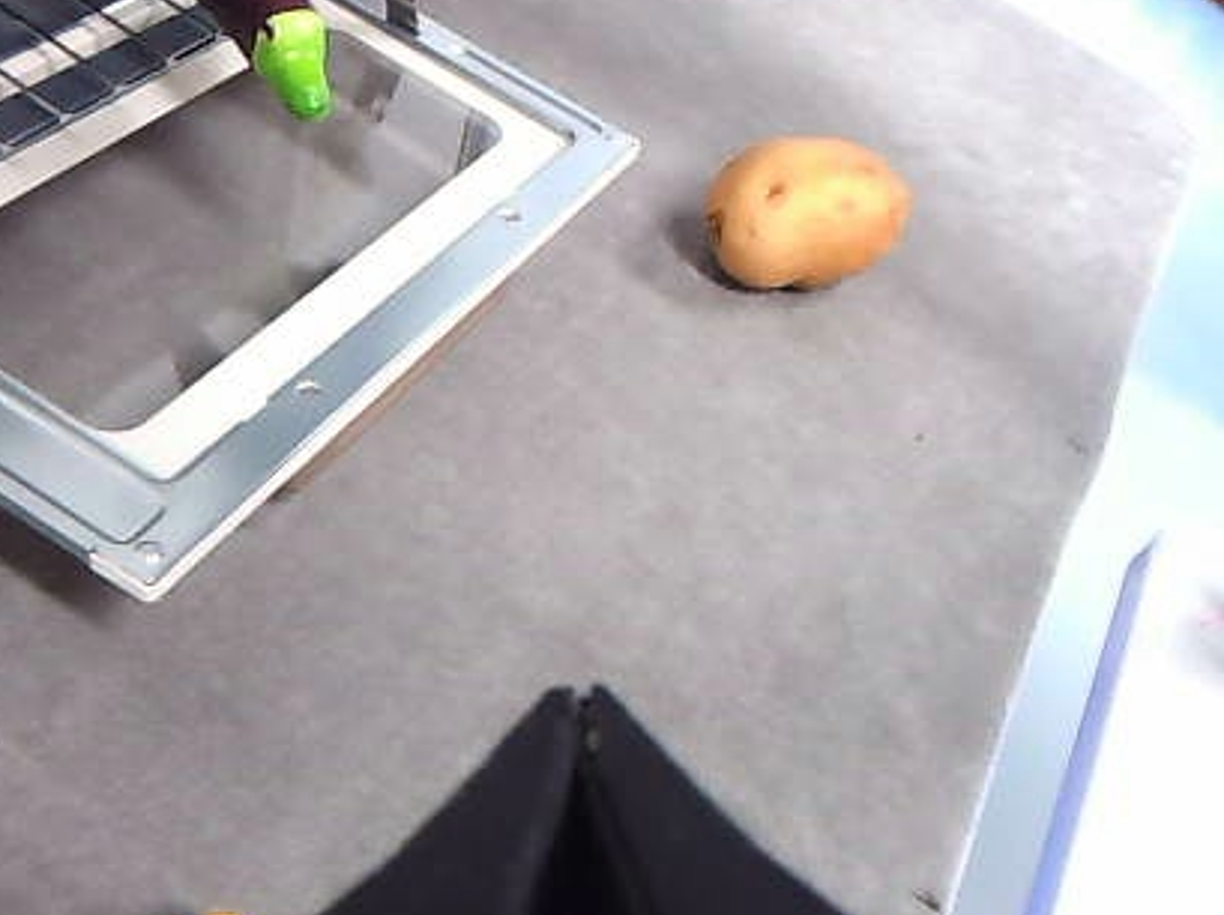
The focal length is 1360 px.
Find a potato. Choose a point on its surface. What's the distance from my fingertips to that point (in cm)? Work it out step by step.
Where the fingertips would meet: pixel (586, 785), depth ≈ 12.3 cm
Potato: pixel (806, 213), depth ≈ 55.2 cm
Ahead = object depth - fingertip depth = 55.2 - 12.3 = 42.9 cm
Right of the fingertips ≈ 9.3 cm
Down from the fingertips ≈ -13.0 cm
Total distance = √(ahead² + right² + down²) = √(42.9² + 9.3² + (-13.0)²) = 45.8 cm
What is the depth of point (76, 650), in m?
0.379
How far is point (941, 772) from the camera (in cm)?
45.0
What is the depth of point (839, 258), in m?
0.568
